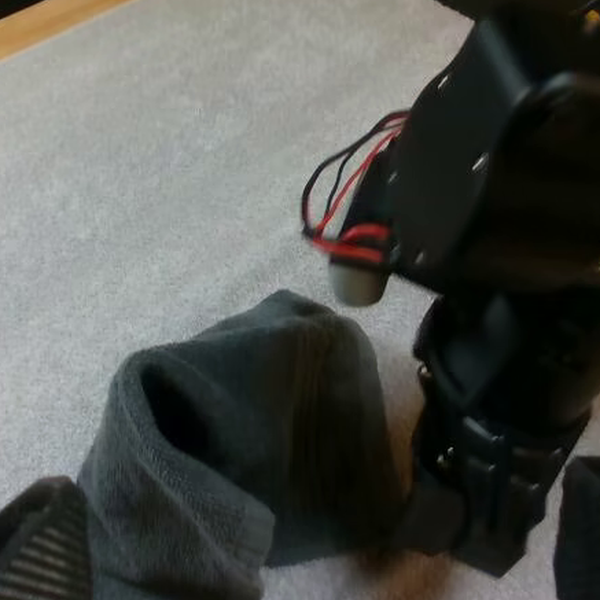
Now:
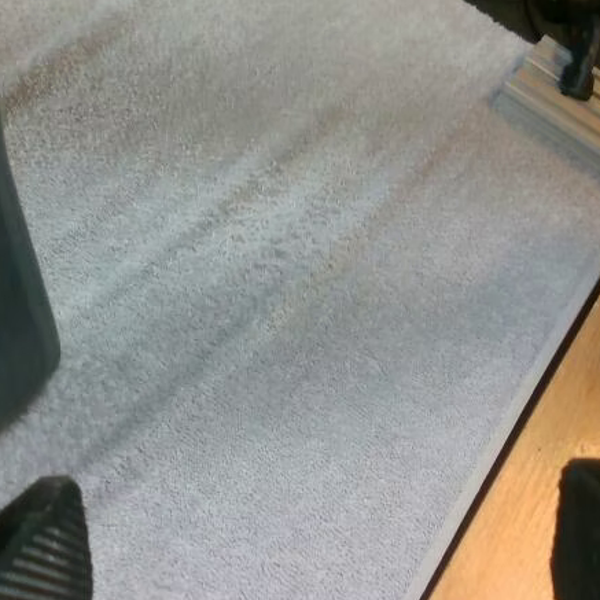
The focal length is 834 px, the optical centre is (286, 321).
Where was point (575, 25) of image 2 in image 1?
out of view
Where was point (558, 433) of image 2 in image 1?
out of view
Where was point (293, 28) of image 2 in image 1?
hidden
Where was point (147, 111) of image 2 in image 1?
hidden
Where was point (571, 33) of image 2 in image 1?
out of view
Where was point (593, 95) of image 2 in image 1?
out of view
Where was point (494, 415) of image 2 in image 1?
out of view
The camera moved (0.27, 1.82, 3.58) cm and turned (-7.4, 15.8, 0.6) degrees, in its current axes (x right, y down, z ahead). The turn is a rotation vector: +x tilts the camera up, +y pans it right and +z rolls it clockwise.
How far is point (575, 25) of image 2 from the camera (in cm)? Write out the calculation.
Same point in image 1: out of view, so can't triangulate
Depth ~ 106.2 cm
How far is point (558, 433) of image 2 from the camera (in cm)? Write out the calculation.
Same point in image 1: out of view, so can't triangulate
Depth ~ 43.9 cm
